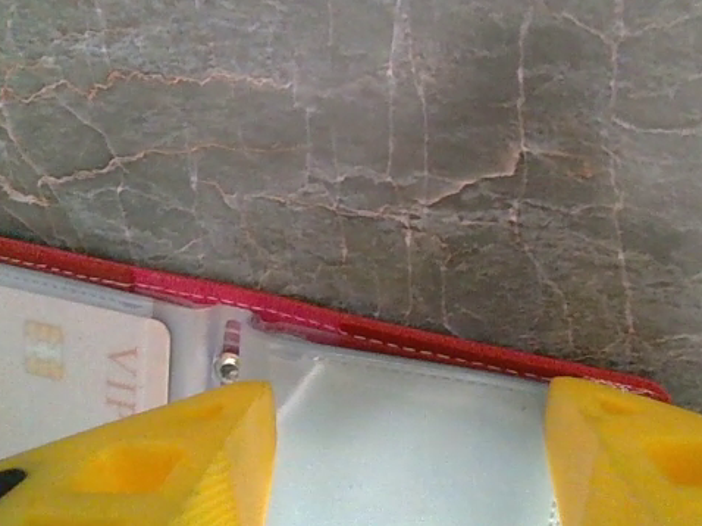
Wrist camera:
Seen through the back of a slide of this image, which side holds the small metal snap seen at column 231, row 359, right or left?
Right.

If the photo were rotated 180 degrees, which side would the whitish VIP card seen at column 34, row 354 end up on, right or left?
Right.

Which direction, left or right, is a sideways-moving arm going if it passes over the whitish VIP card seen at column 34, row 354 before the small metal snap seen at column 231, row 359?
Right.

